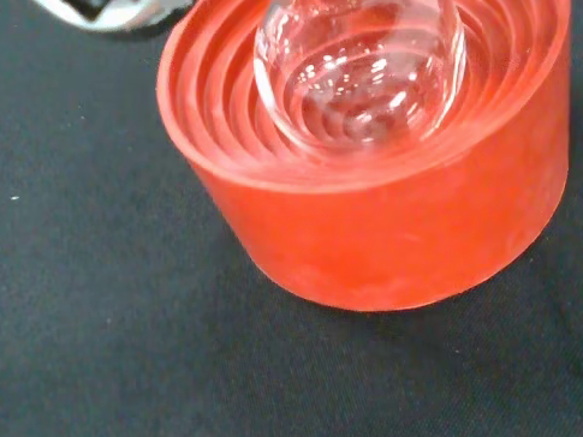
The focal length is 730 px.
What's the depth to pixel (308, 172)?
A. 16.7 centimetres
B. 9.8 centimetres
A.
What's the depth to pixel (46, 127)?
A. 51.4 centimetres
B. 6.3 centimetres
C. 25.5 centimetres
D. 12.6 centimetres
C.
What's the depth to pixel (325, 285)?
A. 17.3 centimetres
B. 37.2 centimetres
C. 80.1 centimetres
A.
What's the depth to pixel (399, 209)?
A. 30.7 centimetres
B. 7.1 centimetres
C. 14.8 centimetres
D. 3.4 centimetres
C.
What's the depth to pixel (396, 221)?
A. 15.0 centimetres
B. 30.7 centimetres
A.
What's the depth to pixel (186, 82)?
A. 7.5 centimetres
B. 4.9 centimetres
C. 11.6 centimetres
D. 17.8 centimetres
D.
